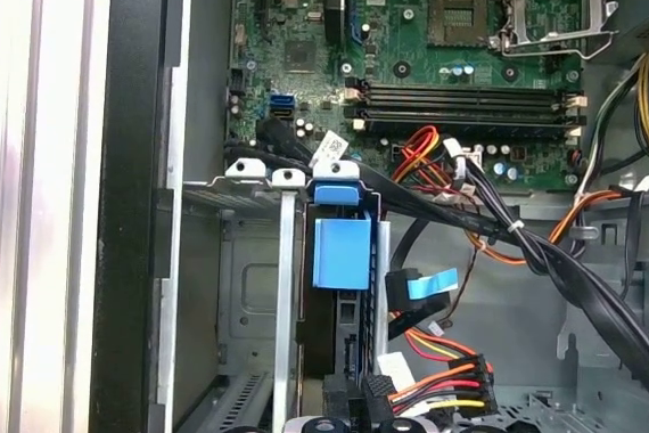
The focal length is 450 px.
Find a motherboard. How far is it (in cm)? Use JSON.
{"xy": [363, 41], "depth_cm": 31.5}
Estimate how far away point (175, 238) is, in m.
0.162
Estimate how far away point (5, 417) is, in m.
0.328
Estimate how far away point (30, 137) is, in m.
0.335
